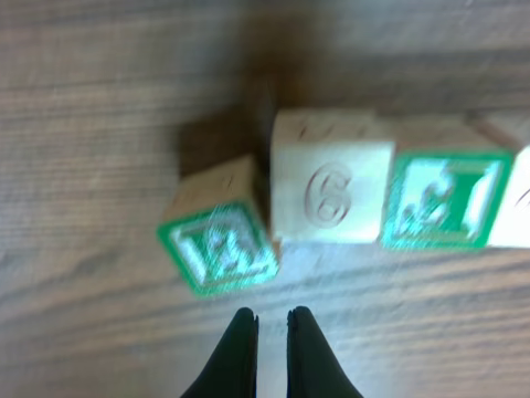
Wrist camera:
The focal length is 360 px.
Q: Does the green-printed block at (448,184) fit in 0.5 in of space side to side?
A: No
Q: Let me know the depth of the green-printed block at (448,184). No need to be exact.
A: 9 cm
